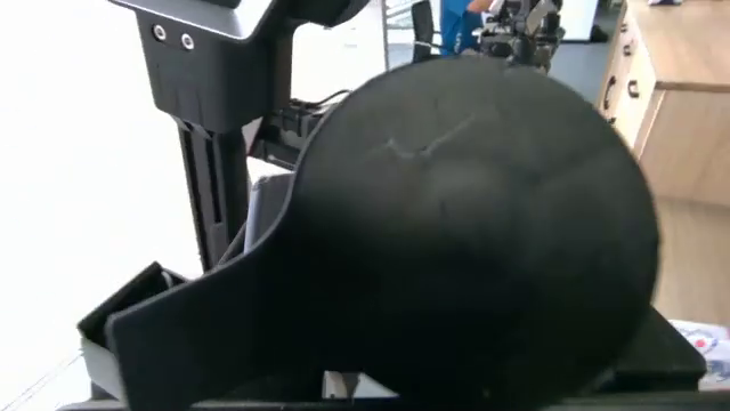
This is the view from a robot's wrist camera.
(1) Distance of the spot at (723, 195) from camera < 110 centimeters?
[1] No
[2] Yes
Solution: 2
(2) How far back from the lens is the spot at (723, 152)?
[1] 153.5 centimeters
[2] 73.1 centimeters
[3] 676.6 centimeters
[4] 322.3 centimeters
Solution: 2
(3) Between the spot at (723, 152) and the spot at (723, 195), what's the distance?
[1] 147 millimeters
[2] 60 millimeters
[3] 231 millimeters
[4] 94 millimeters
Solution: 4
